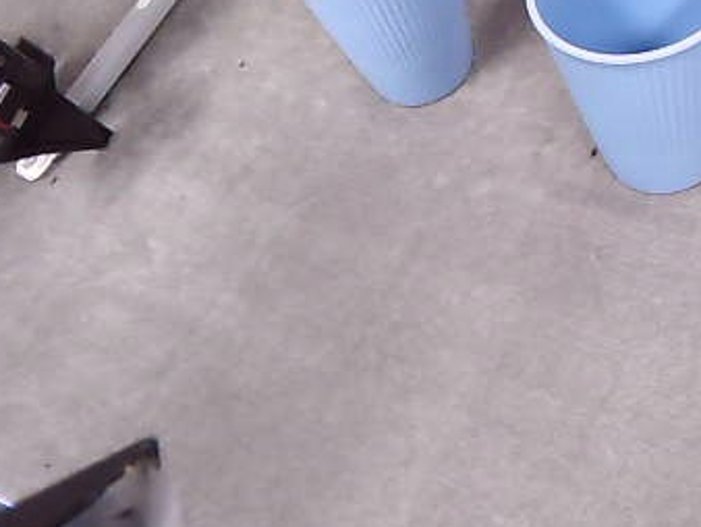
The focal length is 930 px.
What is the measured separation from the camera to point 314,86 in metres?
0.51

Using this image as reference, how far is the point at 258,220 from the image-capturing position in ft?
1.58

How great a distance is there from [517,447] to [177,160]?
255 millimetres

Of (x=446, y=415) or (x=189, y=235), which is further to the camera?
(x=189, y=235)

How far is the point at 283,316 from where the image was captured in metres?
0.45

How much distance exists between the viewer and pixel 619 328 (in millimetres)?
379

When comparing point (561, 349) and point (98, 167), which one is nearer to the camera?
point (561, 349)

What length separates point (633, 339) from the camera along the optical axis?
0.38 m

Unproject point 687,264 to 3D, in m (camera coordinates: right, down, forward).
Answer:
(0.142, 0.000, 0.381)

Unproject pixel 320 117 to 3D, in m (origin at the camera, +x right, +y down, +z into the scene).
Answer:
(-0.015, -0.077, 0.501)

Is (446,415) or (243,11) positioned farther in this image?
(243,11)

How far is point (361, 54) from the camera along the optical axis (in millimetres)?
446

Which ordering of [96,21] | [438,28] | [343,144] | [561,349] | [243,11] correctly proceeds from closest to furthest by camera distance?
[561,349] → [438,28] → [343,144] → [243,11] → [96,21]

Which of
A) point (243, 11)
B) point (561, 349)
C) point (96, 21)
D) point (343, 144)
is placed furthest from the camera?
point (96, 21)

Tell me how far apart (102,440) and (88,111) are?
0.664 feet

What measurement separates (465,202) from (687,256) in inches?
4.27

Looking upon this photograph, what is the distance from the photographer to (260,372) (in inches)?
17.24

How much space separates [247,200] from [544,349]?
18.2cm

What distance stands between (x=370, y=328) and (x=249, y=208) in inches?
4.06

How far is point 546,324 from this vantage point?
1.291ft

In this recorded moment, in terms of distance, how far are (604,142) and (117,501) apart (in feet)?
1.04

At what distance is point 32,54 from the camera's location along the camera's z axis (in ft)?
1.71

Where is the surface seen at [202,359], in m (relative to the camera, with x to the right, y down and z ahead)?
(-0.069, 0.046, 0.454)
